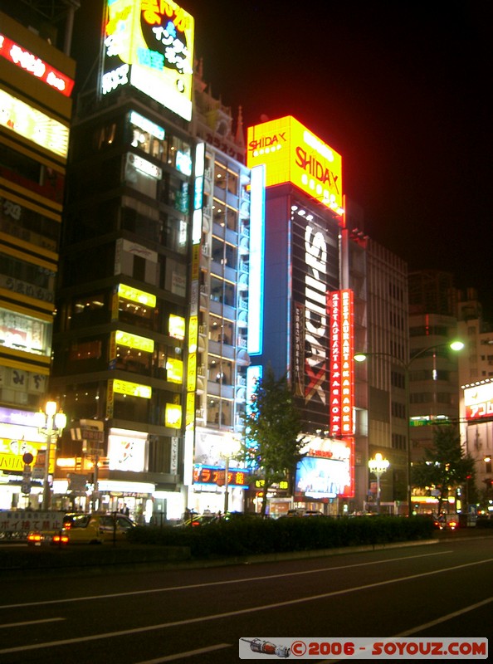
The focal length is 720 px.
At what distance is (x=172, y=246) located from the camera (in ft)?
197

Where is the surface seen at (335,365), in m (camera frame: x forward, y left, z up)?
(74.75, -9.22, -3.47)

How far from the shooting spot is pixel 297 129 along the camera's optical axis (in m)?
78.4

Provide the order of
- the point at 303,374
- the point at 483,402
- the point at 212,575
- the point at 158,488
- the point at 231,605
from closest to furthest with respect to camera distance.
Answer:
1. the point at 231,605
2. the point at 212,575
3. the point at 483,402
4. the point at 158,488
5. the point at 303,374

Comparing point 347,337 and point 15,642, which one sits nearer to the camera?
point 15,642

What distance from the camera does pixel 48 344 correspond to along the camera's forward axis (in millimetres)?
50750

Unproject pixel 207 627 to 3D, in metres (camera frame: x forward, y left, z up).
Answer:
(10.89, 0.58, -4.44)

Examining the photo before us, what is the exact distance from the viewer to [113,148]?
58.3 meters

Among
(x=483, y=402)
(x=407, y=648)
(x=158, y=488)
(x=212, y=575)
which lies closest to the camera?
(x=407, y=648)

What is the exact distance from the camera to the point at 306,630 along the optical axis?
10.5 m

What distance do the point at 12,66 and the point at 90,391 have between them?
23.7 metres

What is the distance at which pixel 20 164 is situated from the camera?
50656mm

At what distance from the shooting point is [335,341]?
7500 cm

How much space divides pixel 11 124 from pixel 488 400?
36.5 metres

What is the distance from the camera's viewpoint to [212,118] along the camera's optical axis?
7188 cm

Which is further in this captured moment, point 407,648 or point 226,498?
point 226,498

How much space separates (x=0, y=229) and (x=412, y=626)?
43005 mm

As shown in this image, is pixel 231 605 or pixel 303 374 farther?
pixel 303 374

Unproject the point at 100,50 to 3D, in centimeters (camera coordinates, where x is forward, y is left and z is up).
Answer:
(6334, 1282, 2467)

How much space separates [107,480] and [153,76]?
109 feet

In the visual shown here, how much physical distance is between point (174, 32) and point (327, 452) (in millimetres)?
42761

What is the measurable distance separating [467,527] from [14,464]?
120ft

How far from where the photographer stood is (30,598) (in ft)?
46.8
